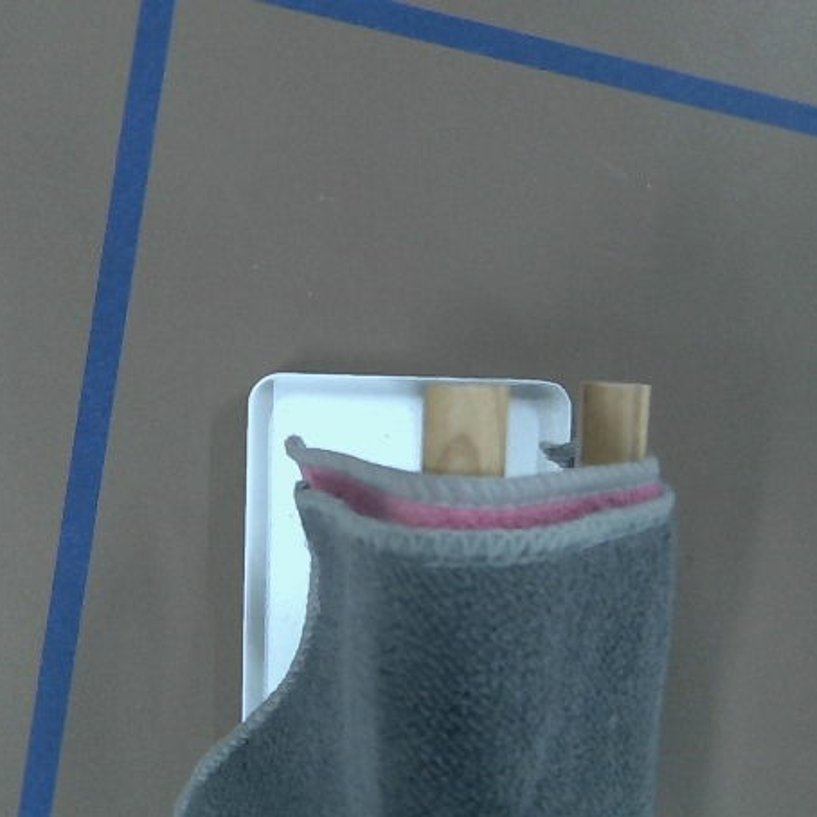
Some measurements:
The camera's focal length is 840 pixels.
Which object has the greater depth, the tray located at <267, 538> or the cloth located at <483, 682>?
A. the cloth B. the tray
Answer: B
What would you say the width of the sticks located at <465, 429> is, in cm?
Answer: 1.4 cm
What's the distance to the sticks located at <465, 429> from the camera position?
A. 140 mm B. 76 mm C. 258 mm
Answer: A
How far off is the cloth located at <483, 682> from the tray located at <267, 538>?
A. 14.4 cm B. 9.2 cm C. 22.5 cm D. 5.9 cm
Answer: A
